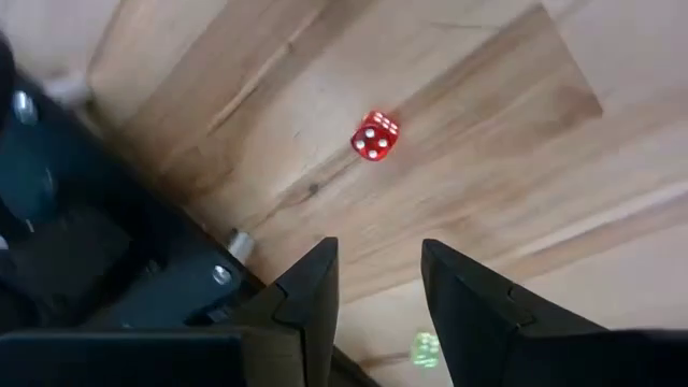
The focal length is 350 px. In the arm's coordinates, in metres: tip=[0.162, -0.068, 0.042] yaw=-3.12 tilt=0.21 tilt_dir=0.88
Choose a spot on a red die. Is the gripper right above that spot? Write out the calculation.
Red die: at (374, 135)
Going straight down, the gripper lands at: (385, 183)
Error right in the picture ≈ -0.005 m
Error up in the picture ≈ 0.025 m
Picture right, in the arm's axes = (cos(yaw), sin(yaw)) = (cos(-3.12), sin(-3.12)) = (-1.000, -0.022)
Picture up, in the arm's axes = (-sin(yaw), cos(yaw)) = (0.022, -1.000)
Move = error right × picture right + error up × picture up = -0.005 × (-1.000, -0.022) + 0.025 × (0.022, -1.000) = (0.006, -0.025) m
Goal = tip + move = (0.162, -0.068) + (0.006, -0.025) = (0.168, -0.093) m
Length of the move = √(0.006² + (-0.025)²) = 0.026 m
Lined up (within 0.02 m)? 0.026 ≥ 0.02, so no
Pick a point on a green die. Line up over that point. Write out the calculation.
Green die: at (426, 347)
Going straight down, the gripper lands at: (385, 183)
Error right in the picture ≈ 0.030 m
Error up in the picture ≈ -0.113 m
Picture right, in the arm's axes = (cos(yaw), sin(yaw)) = (cos(-3.12), sin(-3.12)) = (-1.000, -0.022)
Picture up, in the arm's axes = (-sin(yaw), cos(yaw)) = (0.022, -1.000)
Move = error right × picture right + error up × picture up = 0.030 × (-1.000, -0.022) + (-0.113) × (0.022, -1.000) = (-0.032, 0.112) m
Goal = tip + move = (0.162, -0.068) + (-0.032, 0.112) = (0.130, 0.044) m
Length of the move = √((-0.032)² + 0.112²) = 0.116 m
Lined up to begin with (within 0.02 m)? 0.116 ≥ 0.02, so no
